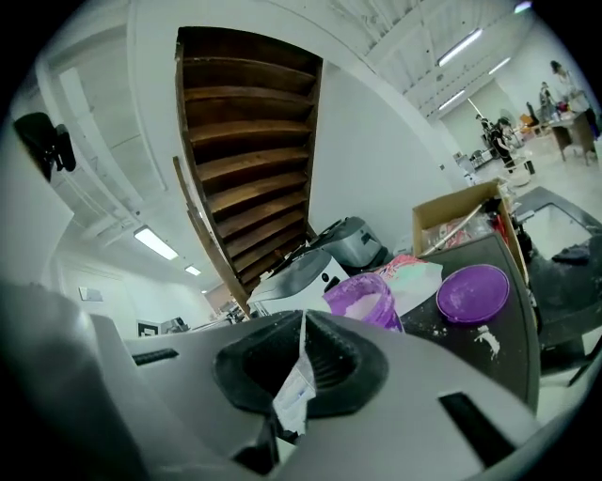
Prompt: Is the surface at (x=203, y=287) or the surface at (x=279, y=146) the nearer one? Tell me briefly.
Response: The surface at (x=279, y=146) sits closer.

Prompt: Give me the depth of the surface at (x=231, y=249). [feet] Tell me briefly.
Response: The depth is 4.7 feet.

Prompt: Going by depth from the camera, is the surface at (x=336, y=186) the nearer one relative to the surface at (x=293, y=216)?
Response: yep

